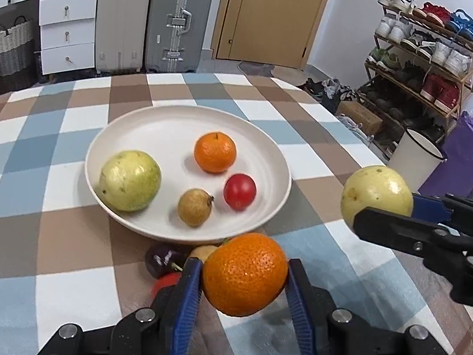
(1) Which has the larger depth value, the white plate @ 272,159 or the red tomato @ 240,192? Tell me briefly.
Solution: The white plate is more distant.
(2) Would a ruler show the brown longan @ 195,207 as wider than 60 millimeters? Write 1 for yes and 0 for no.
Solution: 0
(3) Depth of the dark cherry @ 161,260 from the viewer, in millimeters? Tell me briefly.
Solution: The dark cherry @ 161,260 sits about 177 millimeters away.
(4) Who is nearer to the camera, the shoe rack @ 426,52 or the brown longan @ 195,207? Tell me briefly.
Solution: Closer: the brown longan
